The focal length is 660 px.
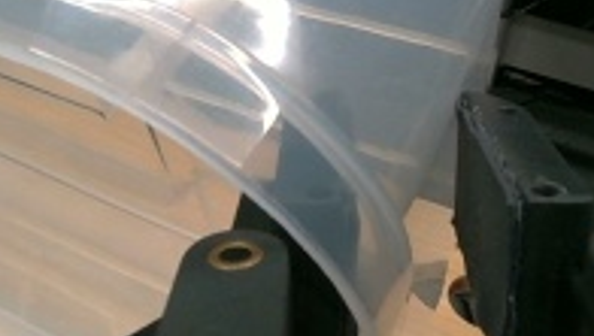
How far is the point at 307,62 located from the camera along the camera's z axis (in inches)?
3.32

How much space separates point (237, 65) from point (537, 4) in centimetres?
189.8

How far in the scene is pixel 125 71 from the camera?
8.0 centimetres

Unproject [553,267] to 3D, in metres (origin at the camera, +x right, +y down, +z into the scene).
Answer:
(0.028, 0.011, 0.072)

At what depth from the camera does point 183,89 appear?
0.08m

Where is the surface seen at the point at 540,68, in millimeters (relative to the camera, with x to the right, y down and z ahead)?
(638, -260, 1662)

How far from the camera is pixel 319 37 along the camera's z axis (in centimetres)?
8.8

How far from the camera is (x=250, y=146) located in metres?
0.08

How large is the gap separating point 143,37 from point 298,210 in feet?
0.09

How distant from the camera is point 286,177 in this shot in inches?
3.06

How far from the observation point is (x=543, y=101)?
204.1cm

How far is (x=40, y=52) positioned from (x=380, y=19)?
46 millimetres

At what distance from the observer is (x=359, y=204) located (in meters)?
0.08

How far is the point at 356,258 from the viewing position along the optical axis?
0.258 feet

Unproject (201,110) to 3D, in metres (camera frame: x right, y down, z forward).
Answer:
(-0.011, -0.007, 0.077)
